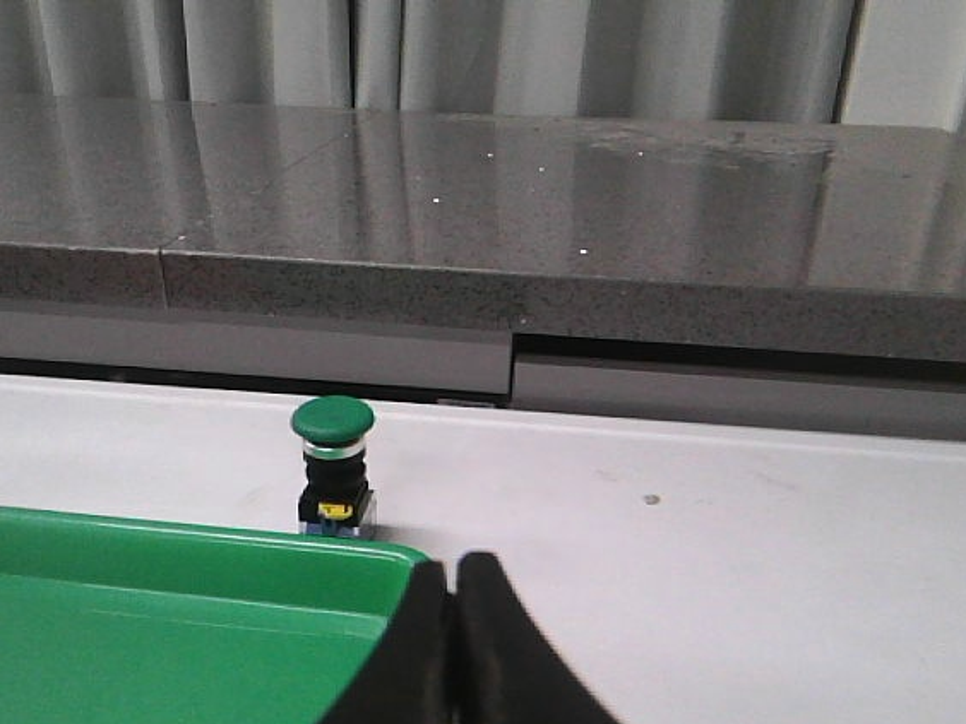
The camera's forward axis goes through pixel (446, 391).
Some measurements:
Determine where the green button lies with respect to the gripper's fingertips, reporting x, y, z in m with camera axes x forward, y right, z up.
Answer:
0.269, -0.057, 0.019
